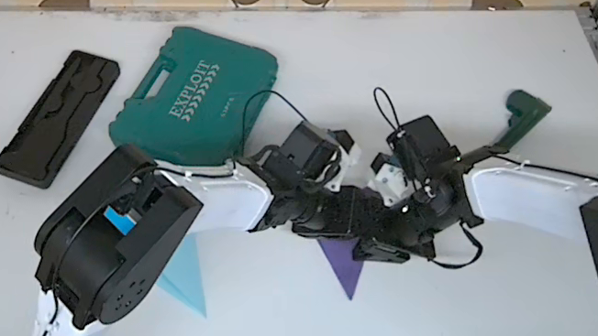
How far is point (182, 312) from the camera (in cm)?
87.9
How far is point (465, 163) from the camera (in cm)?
71.9
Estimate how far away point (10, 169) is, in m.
1.000
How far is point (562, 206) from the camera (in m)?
0.572
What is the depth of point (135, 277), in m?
0.536
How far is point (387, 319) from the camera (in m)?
0.871
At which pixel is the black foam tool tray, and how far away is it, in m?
(45, 141), 1.035 m
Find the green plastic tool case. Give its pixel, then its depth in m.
(197, 98), 1.043 m
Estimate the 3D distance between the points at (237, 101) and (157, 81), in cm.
14.9
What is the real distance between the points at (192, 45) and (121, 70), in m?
0.128
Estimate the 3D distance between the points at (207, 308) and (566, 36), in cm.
79.5
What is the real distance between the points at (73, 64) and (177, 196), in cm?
62.1
